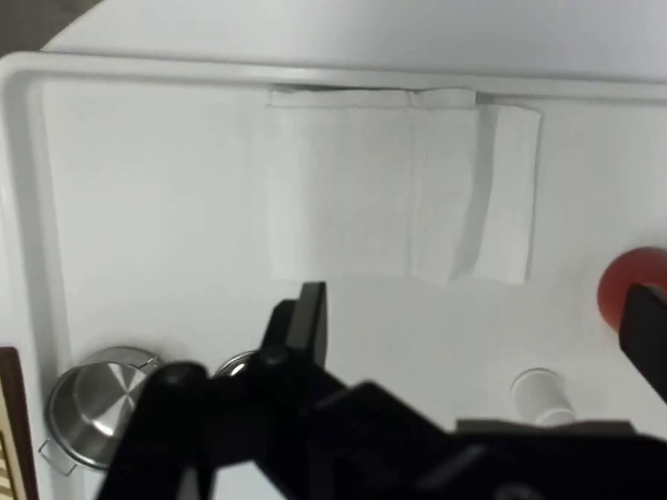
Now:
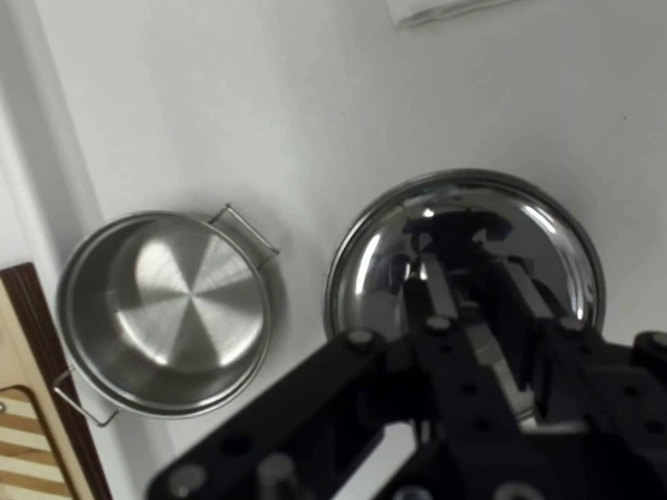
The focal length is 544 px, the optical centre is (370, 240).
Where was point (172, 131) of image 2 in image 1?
[128, 296]
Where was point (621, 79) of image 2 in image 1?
[397, 328]
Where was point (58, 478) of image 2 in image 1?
[6, 485]
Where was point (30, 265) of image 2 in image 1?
[14, 351]
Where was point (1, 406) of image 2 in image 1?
out of view
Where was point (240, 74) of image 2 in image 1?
[178, 275]
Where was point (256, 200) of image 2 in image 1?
[173, 345]
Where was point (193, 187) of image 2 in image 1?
[134, 329]
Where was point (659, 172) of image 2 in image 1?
[409, 379]
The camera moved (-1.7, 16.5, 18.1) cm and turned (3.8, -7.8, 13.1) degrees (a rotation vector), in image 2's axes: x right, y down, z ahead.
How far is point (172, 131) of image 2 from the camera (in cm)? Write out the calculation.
Match in image 1: (128, 296)
Lens distortion: small
Without the rotation = (128, 296) rotated by (-3.8, 7.8, -13.1) degrees = (231, 372)
Parallax in y = 372 − 131 = 241 px
Pixels from centre = 372 − 240 = 132 px
Depth = (focal length × move down − pixels from centre × move ahead) ÷ parallax = (544 × 16.5 − 132 × 18.1) ÷ 241 = (8976 − 2389.2) ÷ 241 = 6586.8 ÷ 241 = 27.3 cm
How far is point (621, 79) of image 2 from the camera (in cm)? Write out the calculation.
Match in image 1: (397, 328)
Lens distortion: small
Without the rotation = (397, 328) rotated by (-3.8, 7.8, -13.1) degrees = (497, 350)
Parallax in y = 350 − 79 = 271 px
Pixels from centre = 350 − 240 = 110 px
Depth = (focal length × move down − pixels from centre × move ahead) ÷ parallax = (544 × 16.5 − 110 × 18.1) ÷ 271 = (8976 − 1991) ÷ 271 = 6985 ÷ 271 = 25.8 cm
